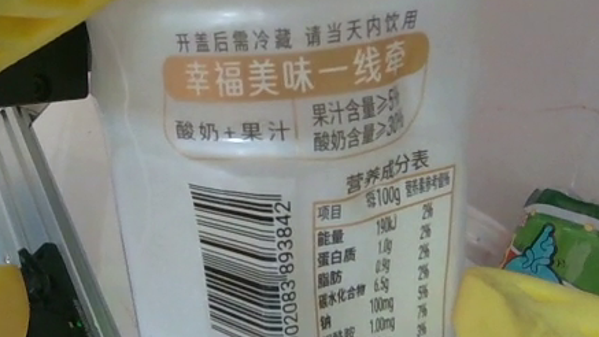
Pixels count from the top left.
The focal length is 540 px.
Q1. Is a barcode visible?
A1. Yes, it is.

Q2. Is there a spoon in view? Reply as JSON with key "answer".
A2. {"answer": "no"}

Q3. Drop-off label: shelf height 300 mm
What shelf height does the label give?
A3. 300 mm

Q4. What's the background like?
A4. It is a plain, pale pinkish-white surface.

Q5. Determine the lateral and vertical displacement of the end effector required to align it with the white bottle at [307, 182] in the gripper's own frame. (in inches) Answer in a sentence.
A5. The gripper is lined up with the white bottle at [307, 182] once it moves 0.3 inches right and 1.2 inches up.

